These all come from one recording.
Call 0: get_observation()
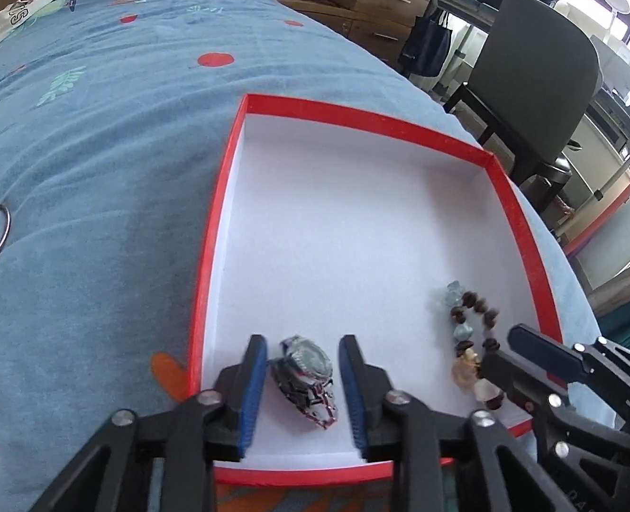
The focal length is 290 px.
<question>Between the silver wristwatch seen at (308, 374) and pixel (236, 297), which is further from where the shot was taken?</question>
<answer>pixel (236, 297)</answer>
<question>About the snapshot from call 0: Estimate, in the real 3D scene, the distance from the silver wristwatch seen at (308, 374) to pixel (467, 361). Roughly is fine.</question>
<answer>9 cm</answer>
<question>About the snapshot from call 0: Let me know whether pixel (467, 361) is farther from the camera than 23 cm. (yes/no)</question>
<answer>no</answer>
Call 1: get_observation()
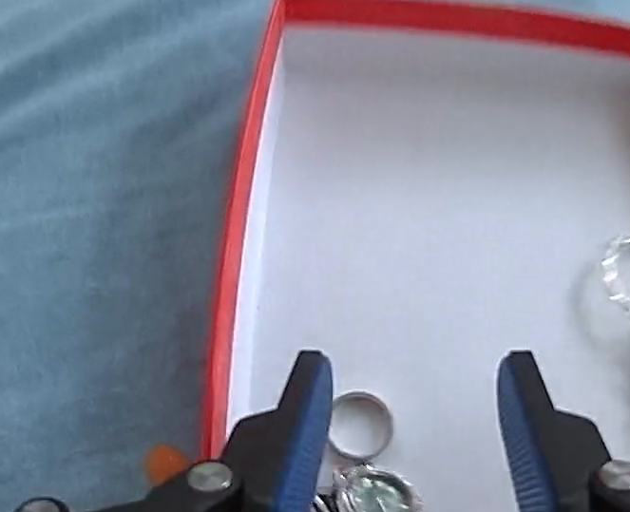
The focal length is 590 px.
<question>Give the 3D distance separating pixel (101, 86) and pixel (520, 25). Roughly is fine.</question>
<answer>17 cm</answer>
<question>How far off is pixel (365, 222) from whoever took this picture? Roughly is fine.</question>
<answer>19 cm</answer>
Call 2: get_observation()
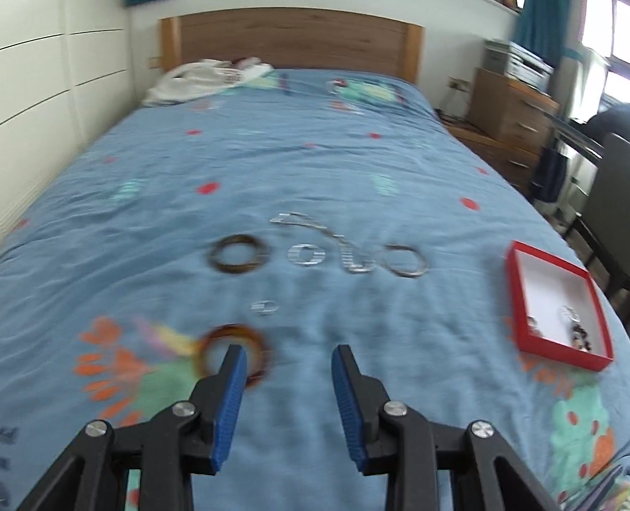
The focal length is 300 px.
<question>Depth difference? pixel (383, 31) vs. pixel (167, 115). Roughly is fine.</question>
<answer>43 cm</answer>
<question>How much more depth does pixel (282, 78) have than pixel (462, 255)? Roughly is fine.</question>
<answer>80 cm</answer>
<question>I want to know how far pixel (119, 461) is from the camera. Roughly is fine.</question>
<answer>5 cm</answer>
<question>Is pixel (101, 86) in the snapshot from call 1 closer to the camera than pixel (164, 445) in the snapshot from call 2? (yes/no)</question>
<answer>no</answer>
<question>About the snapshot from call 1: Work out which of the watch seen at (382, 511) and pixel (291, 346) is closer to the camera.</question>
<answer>the watch seen at (382, 511)</answer>
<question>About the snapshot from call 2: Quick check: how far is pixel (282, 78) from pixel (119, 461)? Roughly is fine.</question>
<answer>151 cm</answer>
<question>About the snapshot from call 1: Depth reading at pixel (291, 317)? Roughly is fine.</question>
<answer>18 cm</answer>
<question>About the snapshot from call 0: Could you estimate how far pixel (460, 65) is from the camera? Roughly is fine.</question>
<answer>126 cm</answer>
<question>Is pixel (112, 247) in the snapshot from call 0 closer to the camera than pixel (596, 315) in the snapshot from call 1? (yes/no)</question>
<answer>yes</answer>
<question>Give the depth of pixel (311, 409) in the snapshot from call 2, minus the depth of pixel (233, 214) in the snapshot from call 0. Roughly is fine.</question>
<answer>10 cm</answer>
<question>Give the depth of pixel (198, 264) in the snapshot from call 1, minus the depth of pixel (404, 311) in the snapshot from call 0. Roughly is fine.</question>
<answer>3 cm</answer>
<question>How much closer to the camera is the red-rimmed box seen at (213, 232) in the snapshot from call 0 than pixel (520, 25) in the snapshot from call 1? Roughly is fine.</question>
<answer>8 cm</answer>
